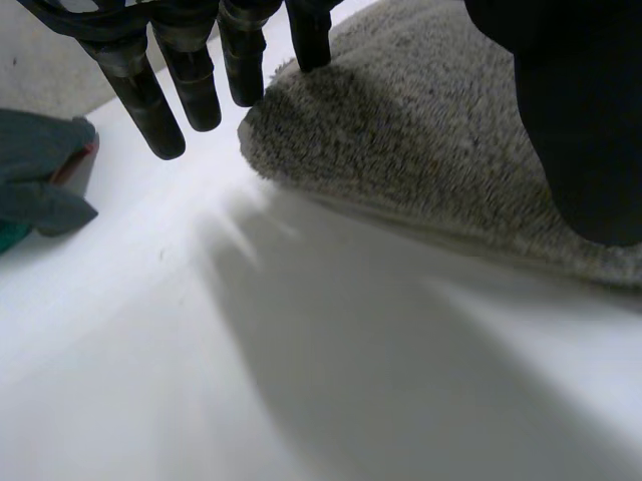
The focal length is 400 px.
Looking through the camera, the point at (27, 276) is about 264 millimetres away.
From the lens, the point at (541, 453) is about 105 millimetres away.
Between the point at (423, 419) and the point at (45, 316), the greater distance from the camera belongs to the point at (45, 316).
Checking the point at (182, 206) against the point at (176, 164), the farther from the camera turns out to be the point at (176, 164).
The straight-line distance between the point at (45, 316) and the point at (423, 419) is 214 millimetres.
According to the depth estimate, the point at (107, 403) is 161 millimetres from the camera.
